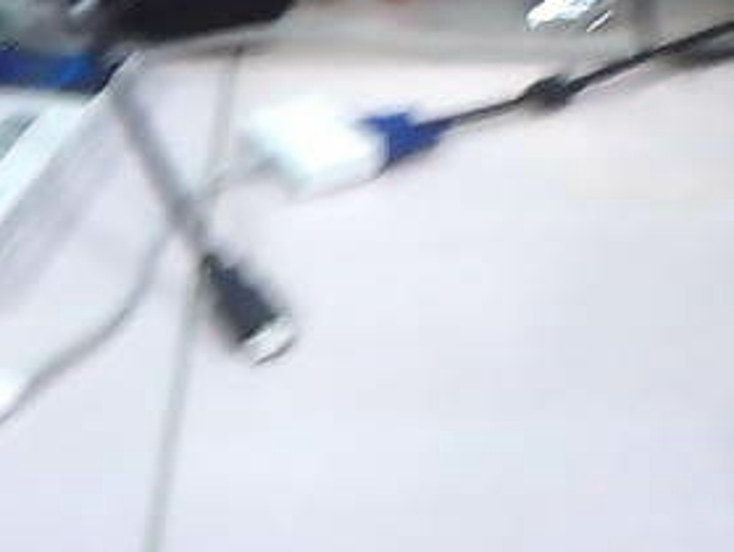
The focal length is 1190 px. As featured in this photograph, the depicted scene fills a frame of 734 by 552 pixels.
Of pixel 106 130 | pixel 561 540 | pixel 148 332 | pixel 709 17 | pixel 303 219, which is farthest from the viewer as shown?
pixel 709 17

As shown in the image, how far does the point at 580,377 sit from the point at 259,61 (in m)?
0.28

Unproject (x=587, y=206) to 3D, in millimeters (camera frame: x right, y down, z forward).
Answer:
(91, -29, 488)

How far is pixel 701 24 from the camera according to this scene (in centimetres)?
63.9

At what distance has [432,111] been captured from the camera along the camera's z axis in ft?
1.84

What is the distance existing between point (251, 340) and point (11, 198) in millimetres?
114

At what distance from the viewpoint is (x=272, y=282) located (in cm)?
44.0

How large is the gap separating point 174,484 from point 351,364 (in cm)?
7.5

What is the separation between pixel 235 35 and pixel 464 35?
0.12 metres

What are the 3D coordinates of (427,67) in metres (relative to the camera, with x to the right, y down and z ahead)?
(0.031, -0.107, 0.601)

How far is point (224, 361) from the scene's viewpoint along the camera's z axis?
0.40 metres

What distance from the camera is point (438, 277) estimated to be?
443 mm

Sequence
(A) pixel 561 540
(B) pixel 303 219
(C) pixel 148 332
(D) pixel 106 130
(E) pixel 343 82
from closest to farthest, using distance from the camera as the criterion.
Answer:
1. (A) pixel 561 540
2. (C) pixel 148 332
3. (B) pixel 303 219
4. (D) pixel 106 130
5. (E) pixel 343 82

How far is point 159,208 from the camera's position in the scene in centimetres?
48.2

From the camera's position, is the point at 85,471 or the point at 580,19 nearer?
the point at 85,471

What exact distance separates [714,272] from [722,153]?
9.9cm

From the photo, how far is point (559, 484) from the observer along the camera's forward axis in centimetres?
35.4

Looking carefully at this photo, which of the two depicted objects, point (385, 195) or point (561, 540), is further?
point (385, 195)

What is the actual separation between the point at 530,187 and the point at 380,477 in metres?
0.18

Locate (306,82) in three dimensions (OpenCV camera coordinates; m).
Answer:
(-0.030, -0.096, 0.585)

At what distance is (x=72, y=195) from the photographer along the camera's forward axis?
1.601 ft

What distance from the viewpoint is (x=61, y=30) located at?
59.4 cm

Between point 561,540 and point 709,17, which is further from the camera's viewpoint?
point 709,17
